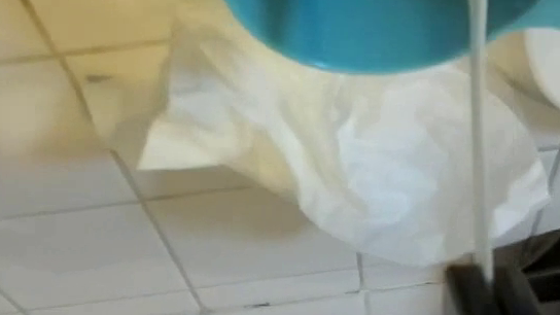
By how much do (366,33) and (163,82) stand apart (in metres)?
0.106

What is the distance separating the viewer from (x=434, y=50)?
0.212 meters

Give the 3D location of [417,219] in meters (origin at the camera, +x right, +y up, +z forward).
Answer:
(0.063, -0.028, 0.340)

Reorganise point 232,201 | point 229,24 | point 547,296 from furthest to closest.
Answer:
point 547,296, point 232,201, point 229,24

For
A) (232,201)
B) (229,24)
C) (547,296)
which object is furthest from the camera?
(547,296)

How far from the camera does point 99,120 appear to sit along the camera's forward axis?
0.329m

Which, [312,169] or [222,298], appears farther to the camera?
[222,298]

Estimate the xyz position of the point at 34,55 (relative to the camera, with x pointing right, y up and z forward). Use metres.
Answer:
(-0.097, 0.040, 0.319)

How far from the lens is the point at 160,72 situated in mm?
315

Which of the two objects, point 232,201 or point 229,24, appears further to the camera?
point 232,201

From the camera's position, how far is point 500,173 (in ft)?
1.082

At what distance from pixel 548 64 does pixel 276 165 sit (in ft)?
0.388

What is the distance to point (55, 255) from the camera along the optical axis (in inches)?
17.96

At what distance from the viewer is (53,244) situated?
0.447 metres

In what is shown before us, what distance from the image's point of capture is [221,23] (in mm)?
293

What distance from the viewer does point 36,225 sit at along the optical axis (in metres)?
0.429

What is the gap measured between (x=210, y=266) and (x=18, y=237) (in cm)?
11.5

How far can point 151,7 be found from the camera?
0.979 feet

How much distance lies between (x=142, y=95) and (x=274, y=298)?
24.1 cm

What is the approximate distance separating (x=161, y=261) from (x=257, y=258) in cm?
6.0

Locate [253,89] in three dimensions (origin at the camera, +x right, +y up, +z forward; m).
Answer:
(-0.010, 0.026, 0.295)

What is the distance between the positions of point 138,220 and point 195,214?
0.032m

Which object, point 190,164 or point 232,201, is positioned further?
point 232,201
